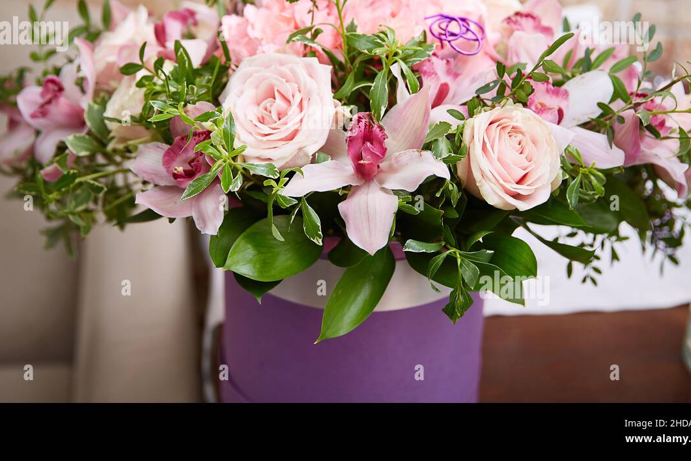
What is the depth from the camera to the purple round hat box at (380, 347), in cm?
45.3
